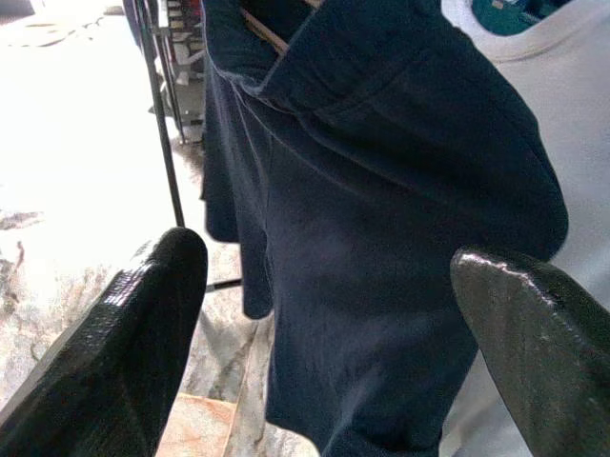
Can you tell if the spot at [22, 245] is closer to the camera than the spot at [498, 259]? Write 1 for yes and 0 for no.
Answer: 0
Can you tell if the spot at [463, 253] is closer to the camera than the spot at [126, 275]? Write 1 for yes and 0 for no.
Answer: 0
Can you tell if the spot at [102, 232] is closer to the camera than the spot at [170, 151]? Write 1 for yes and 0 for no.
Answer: 0
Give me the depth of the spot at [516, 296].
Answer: The camera is 7.5cm from the spot at [516, 296].
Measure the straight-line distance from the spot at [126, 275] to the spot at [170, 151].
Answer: Straight line: 75.2cm.
